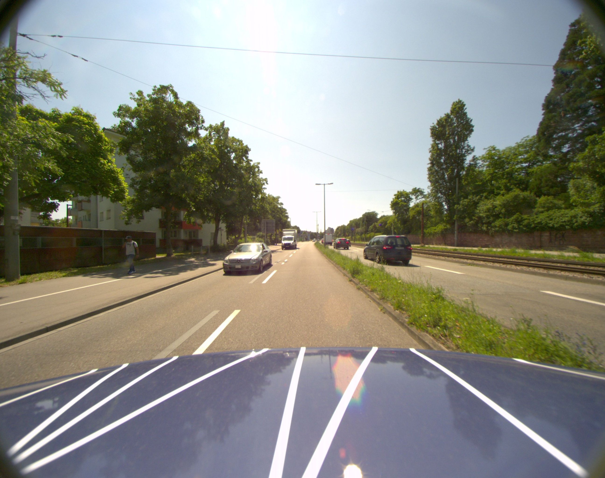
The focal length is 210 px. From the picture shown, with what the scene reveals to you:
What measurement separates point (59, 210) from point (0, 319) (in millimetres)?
20826

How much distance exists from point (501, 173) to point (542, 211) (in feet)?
92.3

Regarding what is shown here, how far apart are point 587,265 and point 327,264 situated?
50.0ft

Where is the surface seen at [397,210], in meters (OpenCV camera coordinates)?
(22.76, -7.44, 51.81)

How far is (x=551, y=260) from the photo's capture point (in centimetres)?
1467

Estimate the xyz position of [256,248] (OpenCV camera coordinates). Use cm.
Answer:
(-262, 41, 1168)

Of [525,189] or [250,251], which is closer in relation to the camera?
[250,251]

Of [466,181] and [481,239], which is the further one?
[466,181]

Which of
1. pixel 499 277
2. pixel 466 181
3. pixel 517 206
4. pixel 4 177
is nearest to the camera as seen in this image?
pixel 4 177

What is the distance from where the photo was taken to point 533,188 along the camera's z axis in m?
24.8

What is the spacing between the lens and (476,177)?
108 feet

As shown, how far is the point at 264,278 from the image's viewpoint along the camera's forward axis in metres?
9.32

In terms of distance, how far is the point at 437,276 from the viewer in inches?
376

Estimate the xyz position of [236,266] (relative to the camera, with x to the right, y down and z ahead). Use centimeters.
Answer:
(-299, 113, 939)

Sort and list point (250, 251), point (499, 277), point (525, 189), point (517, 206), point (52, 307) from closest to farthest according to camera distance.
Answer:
point (52, 307)
point (499, 277)
point (250, 251)
point (517, 206)
point (525, 189)

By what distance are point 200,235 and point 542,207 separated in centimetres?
4167

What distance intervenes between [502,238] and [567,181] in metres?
7.87

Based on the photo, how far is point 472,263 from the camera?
13900 millimetres

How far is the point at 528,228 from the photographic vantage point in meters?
21.2

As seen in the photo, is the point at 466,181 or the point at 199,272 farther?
the point at 466,181

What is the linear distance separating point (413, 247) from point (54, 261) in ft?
61.7

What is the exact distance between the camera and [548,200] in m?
20.8

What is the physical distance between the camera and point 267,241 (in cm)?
5018
